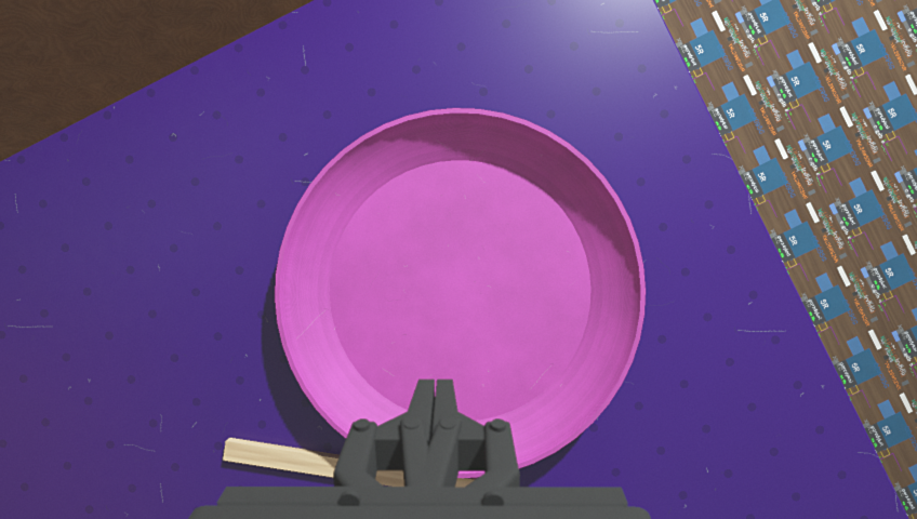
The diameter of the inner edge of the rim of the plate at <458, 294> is 261 mm.
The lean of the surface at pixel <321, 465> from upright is 90 degrees.
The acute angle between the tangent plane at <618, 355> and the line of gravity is 44 degrees.
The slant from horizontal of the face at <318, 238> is 35 degrees.
